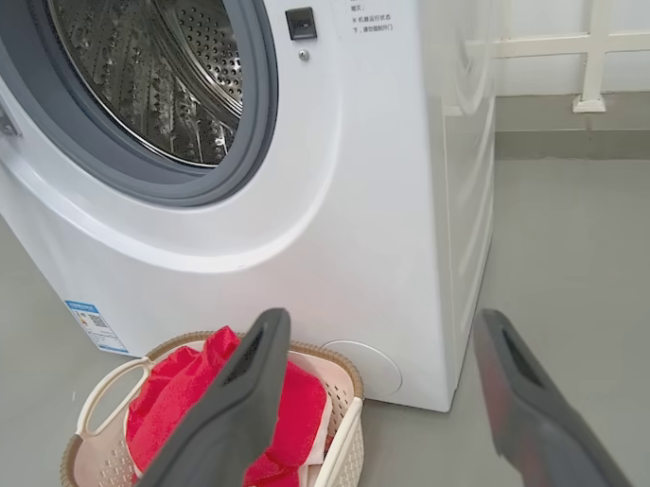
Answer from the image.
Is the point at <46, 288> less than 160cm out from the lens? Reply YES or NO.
YES.
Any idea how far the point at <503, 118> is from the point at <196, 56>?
81.9cm or so.
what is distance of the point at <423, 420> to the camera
61.3cm, roughly.
